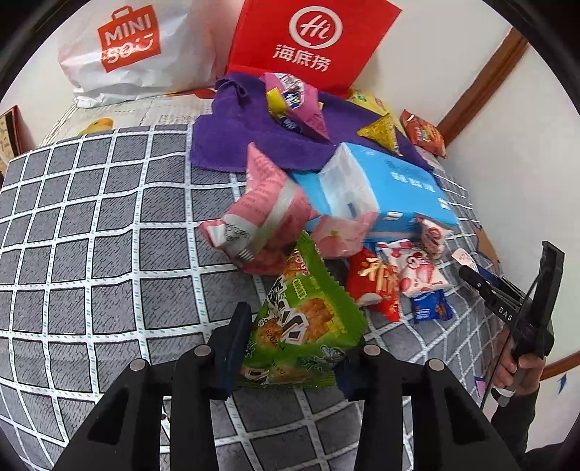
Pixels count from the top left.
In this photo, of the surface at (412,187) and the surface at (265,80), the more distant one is the surface at (265,80).
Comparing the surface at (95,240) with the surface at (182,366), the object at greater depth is the surface at (95,240).
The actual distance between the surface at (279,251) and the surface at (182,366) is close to 3.7 inches.
